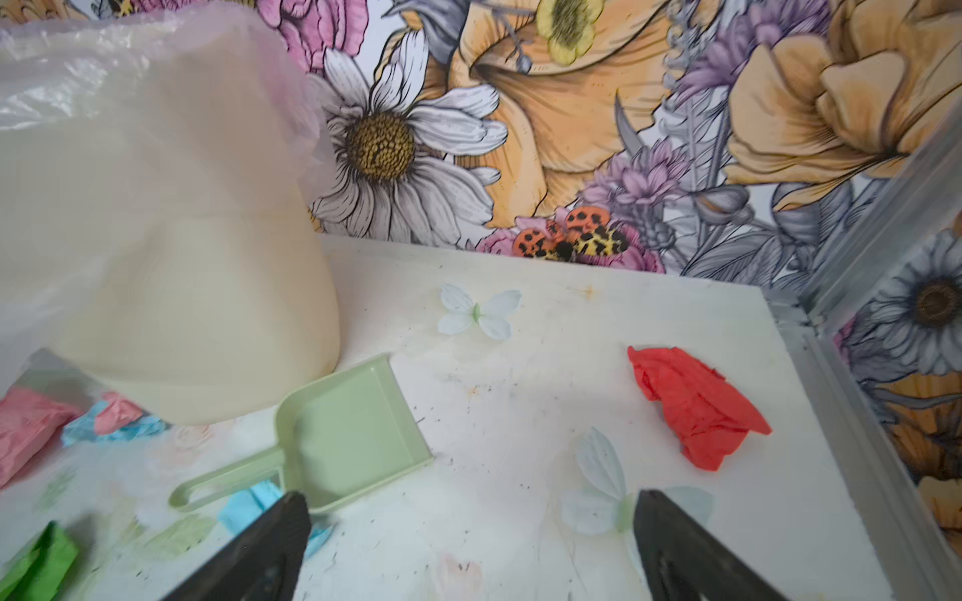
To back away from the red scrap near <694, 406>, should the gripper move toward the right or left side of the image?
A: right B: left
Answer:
B
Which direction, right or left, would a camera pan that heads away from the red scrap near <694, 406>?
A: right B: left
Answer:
B
